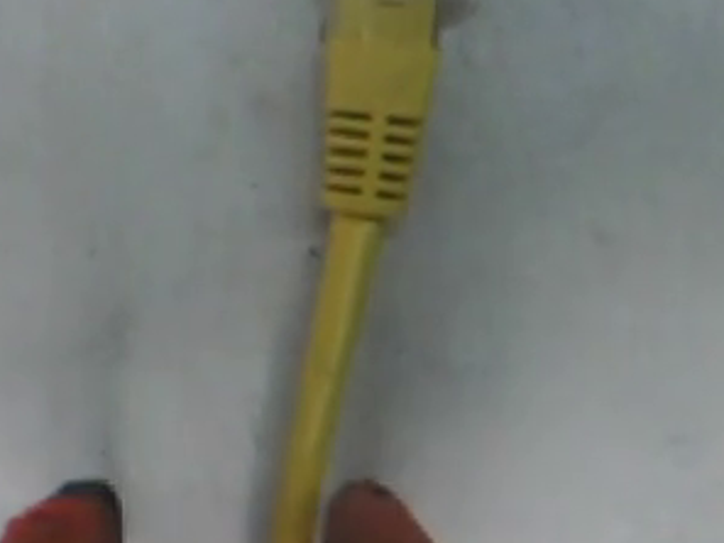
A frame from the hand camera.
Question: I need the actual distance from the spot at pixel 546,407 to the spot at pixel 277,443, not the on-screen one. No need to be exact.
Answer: 0.03 m

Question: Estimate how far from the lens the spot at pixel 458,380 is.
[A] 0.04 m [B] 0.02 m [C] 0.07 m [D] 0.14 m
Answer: D

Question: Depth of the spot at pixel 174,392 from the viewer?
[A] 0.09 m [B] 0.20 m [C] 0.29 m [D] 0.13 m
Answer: D

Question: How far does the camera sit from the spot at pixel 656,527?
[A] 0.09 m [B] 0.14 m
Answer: B

